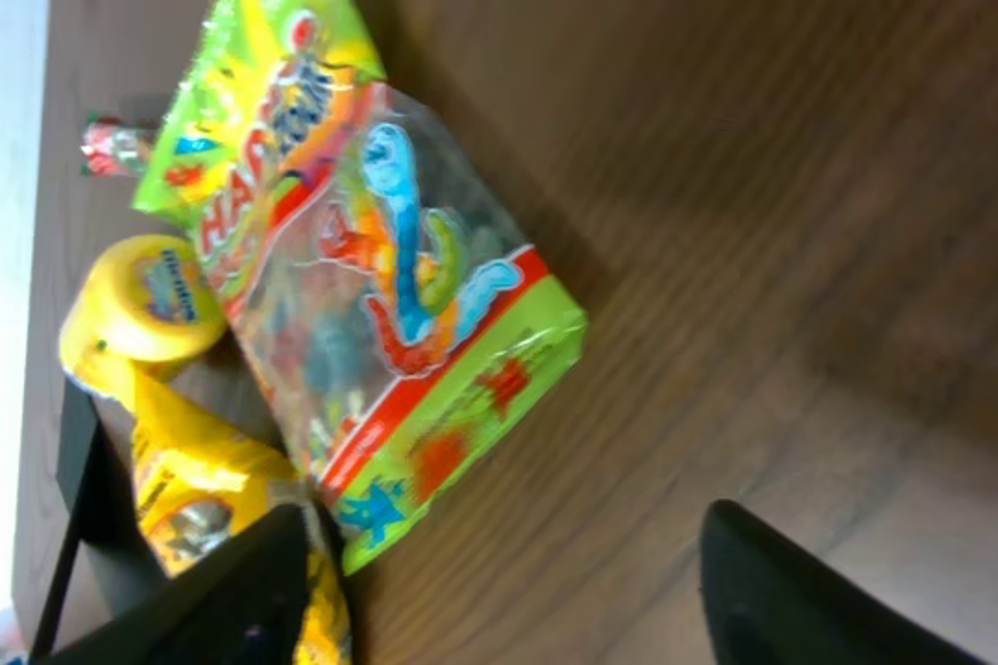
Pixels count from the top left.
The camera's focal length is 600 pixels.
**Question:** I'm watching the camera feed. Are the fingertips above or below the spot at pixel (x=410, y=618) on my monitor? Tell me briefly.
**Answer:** In the 2D image, the fingertips are above the spot at pixel (x=410, y=618).

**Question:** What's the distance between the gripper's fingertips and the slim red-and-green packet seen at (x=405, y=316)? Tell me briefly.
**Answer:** I'd put it at 8 cm.

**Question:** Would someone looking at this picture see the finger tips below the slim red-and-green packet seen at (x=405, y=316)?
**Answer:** Yes.

